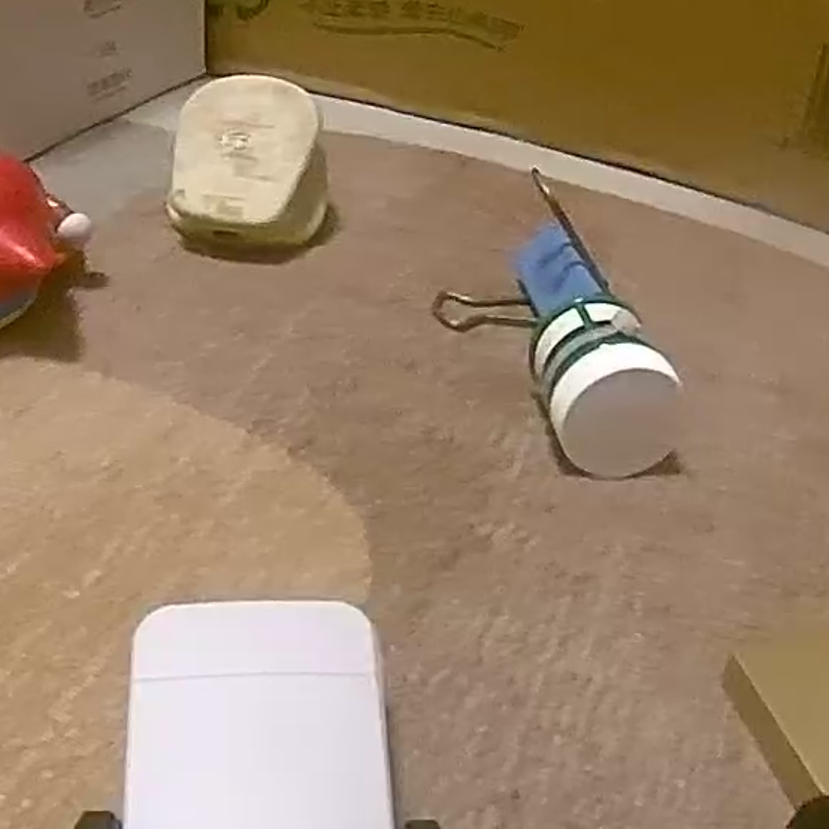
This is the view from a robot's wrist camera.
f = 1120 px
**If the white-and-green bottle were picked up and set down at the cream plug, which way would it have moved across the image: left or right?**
left

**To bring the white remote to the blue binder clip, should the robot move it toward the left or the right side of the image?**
right

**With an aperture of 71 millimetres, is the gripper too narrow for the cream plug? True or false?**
false

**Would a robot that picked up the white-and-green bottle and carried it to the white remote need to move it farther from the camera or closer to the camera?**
closer

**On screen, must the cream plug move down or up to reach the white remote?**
down

